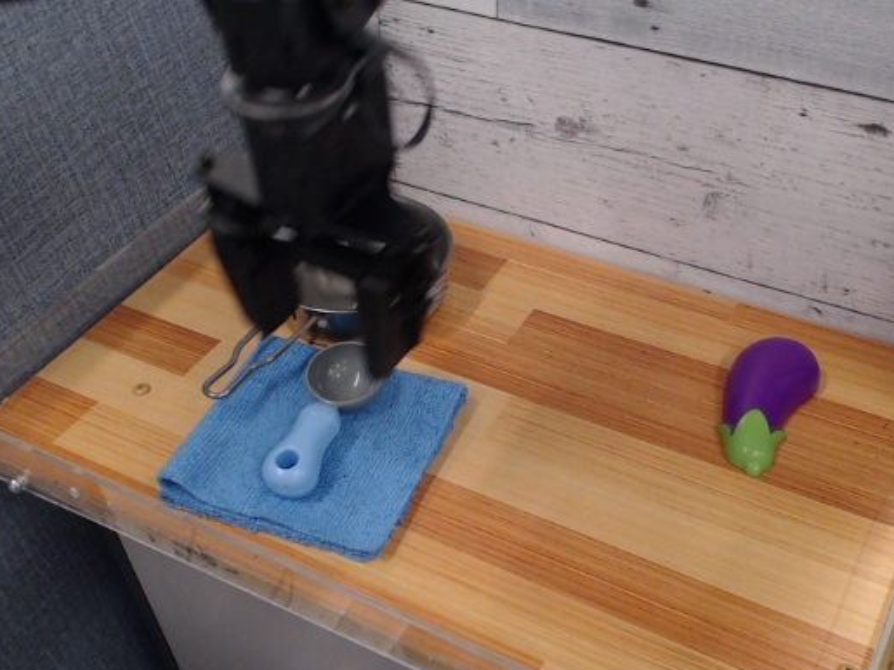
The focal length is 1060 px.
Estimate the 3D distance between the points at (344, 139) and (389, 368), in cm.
8.5
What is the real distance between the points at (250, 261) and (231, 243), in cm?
1.2
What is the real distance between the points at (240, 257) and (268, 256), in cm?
2.1
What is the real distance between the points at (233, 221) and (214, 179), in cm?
1.6
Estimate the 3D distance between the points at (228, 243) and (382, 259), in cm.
6.5
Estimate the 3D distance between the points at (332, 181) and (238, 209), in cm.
5.1
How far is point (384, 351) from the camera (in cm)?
38.1
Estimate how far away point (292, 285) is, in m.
0.422
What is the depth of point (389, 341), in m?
0.376
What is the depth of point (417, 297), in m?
0.365
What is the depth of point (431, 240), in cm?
34.8
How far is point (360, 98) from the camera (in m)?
0.348
